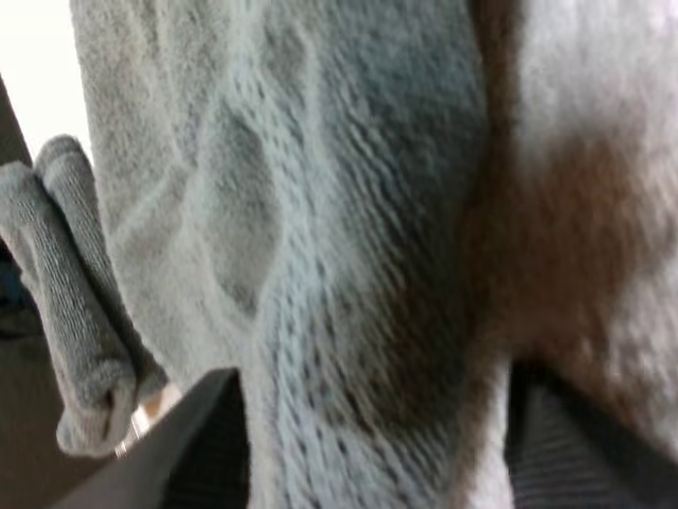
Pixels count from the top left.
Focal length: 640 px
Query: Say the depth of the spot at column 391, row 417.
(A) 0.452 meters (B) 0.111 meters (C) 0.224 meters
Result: (B)
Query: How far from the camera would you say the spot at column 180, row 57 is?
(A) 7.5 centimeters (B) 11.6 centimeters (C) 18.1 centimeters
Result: (C)
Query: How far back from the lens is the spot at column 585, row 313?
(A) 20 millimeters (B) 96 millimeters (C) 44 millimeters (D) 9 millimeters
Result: (B)
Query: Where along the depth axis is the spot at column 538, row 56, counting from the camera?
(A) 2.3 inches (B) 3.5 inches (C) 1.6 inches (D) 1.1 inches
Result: (B)
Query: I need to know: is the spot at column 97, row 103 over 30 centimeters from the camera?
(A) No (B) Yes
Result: (A)
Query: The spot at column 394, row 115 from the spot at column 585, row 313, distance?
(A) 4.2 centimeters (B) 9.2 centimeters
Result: (A)
